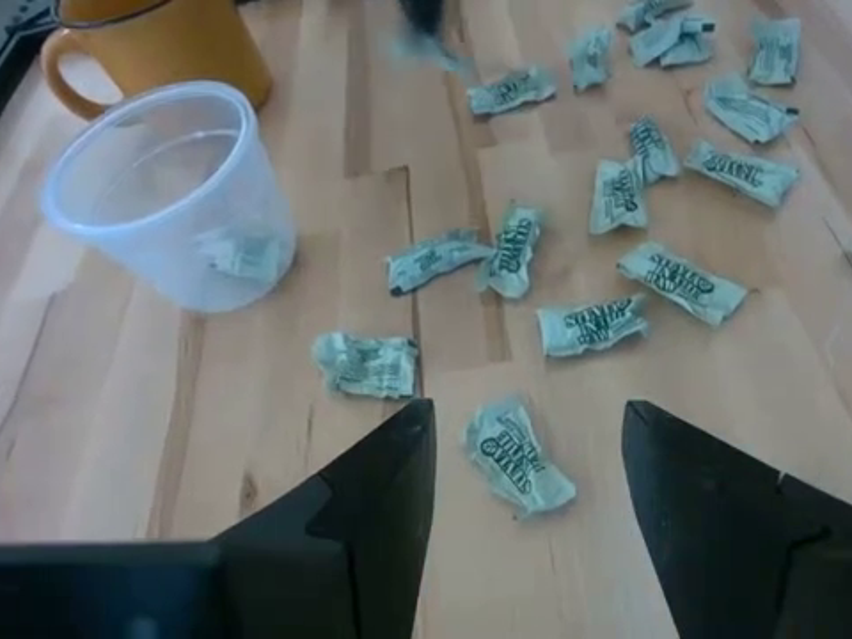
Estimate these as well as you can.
Query: If the camera had to face away from the orange mug, which way would it rotate, right or left? Answer in JSON.
Result: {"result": "right"}
Query: When pixel columns are numbered from the right, which object has the smaller column index, the pale green paper sachet near (522, 476) or the orange mug? Answer in JSON.
Result: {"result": "the pale green paper sachet"}
Query: Turn the image upside down: which of the orange mug or the pale green paper sachet near (522, 476) would now appear lower? Answer in JSON.
Result: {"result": "the orange mug"}
